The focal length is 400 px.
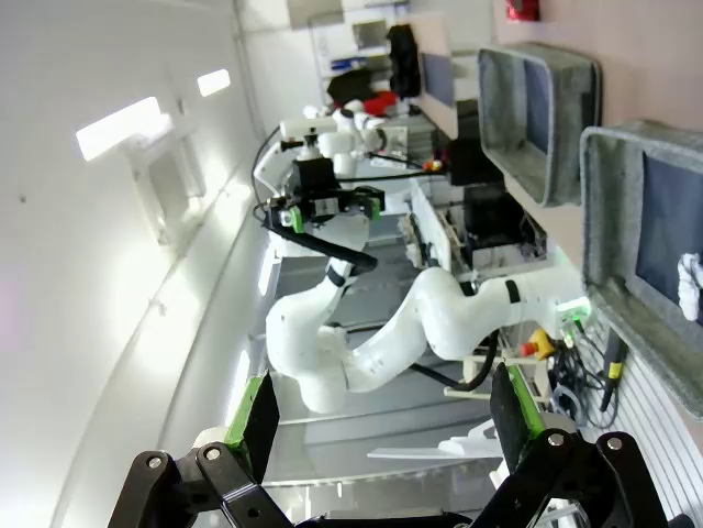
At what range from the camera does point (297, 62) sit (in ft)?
18.407

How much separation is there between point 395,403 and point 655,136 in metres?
3.193

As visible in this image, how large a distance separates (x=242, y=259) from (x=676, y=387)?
14.106 ft

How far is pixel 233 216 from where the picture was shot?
4.257 m

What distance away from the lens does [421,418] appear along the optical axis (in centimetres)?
306.8

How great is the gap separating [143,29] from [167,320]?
8.092ft

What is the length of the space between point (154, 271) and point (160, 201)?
1.914 ft

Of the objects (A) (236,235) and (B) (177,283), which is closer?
(B) (177,283)

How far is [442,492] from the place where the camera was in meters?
2.556

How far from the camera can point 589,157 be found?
0.398 m

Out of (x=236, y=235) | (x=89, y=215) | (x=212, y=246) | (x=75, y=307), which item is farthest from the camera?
(x=236, y=235)

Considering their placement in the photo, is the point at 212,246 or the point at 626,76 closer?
the point at 626,76

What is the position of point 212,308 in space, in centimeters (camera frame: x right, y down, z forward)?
(-123.6, 30.3, 331.1)

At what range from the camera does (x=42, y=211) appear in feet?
5.003

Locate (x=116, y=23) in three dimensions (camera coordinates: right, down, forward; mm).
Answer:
(-1807, -1891, 2221)

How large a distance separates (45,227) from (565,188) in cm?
209.5

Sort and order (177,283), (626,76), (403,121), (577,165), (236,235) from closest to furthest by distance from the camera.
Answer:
1. (626,76)
2. (577,165)
3. (403,121)
4. (177,283)
5. (236,235)

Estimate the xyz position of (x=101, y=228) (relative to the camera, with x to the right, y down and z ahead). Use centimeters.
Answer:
(-148.5, -26.4, 201.0)

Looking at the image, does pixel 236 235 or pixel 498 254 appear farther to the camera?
pixel 236 235

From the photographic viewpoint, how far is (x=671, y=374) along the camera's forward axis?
0.982 feet

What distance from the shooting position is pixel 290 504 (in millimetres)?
2549

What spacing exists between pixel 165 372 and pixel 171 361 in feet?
0.423

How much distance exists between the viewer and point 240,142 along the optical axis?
495.6 centimetres
